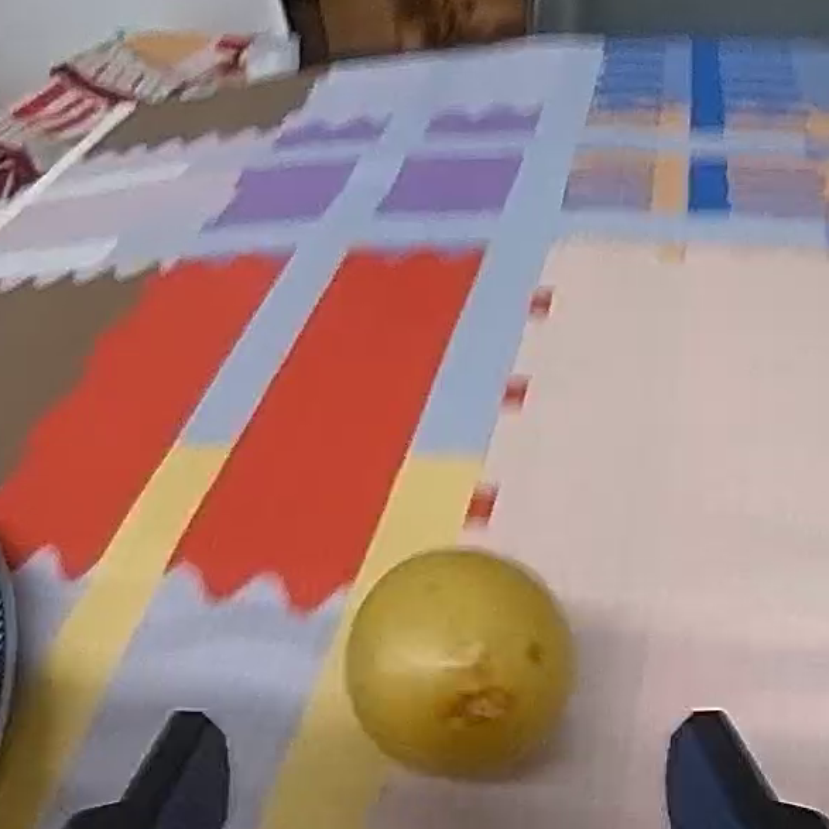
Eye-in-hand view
Prompt: What's the camera's distance to the yellow-green round fruit located at (461, 651)?
Response: Along the camera's viewing axis, the yellow-green round fruit located at (461, 651) is 16.9 cm out.

Prompt: I'd like to know the width of the yellow-green round fruit located at (461, 651).
Response: For the yellow-green round fruit located at (461, 651), the width is 4.7 cm.

